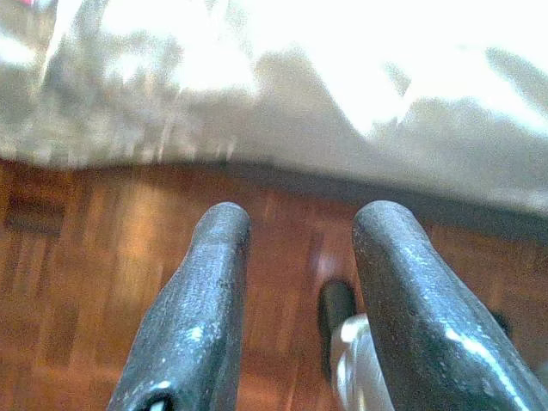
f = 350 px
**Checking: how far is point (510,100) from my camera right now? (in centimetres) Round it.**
25

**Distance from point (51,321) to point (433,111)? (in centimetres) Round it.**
78

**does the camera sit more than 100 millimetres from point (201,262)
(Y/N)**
N

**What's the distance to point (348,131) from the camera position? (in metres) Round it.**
0.31

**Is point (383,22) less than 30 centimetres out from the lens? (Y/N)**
Y

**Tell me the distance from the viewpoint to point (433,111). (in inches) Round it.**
10

